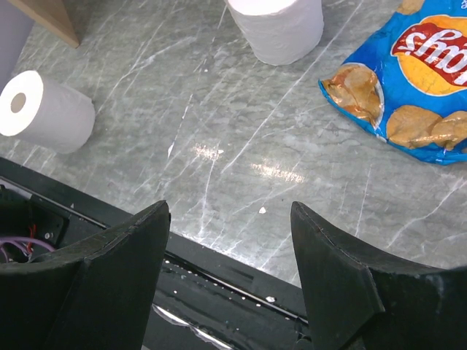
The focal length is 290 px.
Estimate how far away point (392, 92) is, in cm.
32.8
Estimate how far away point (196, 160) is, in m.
0.430
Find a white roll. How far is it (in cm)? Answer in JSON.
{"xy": [281, 26], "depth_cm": 34.0}
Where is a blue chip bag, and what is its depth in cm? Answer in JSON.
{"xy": [408, 80], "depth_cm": 32.3}
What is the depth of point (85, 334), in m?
0.073
